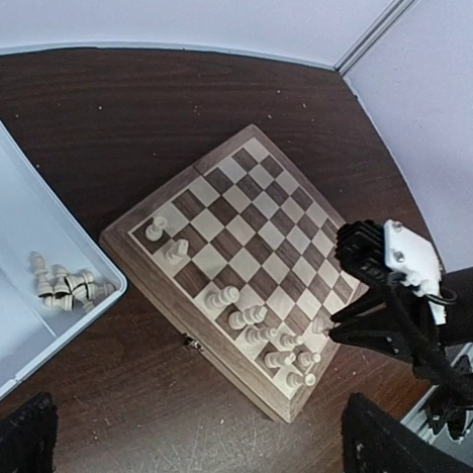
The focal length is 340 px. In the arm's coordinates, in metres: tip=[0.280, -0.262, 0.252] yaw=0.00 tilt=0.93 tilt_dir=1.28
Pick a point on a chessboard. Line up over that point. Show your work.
Chessboard: pixel (259, 227)
Where the gripper would land: (108, 398)
Error right in the picture ≈ 0.157 m
Error up in the picture ≈ 0.200 m
Picture right, in the arm's axes = (cos(yaw), sin(yaw)) = (cos(0.00), sin(0.00)) = (1.000, 0.000)
Picture up, in the arm's axes = (-sin(yaw), cos(yaw)) = (0.000, 1.000)
Move = error right * picture right + error up * picture up = 0.157 * (1.000, 0.000) + 0.200 * (0.000, 1.000) = (0.157, 0.200) m
Target = tip + move = (0.280, -0.262) + (0.157, 0.200) = (0.437, -0.062) m
Distance to move = sqrt(0.157^2 + 0.200^2) = 0.254 m
Lined up before the move (within 0.02 m)? 0.254 >= 0.02, so no
